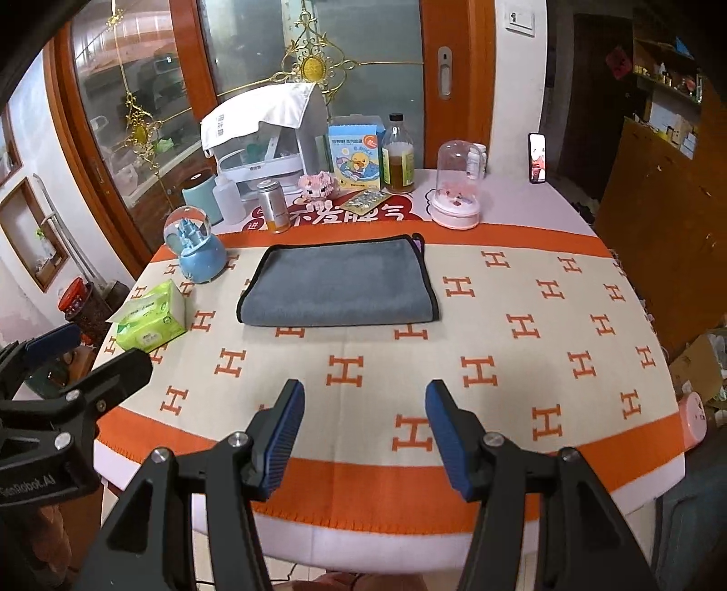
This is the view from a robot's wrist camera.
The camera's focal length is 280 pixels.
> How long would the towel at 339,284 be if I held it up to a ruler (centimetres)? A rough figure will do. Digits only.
30
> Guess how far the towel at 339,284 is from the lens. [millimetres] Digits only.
431
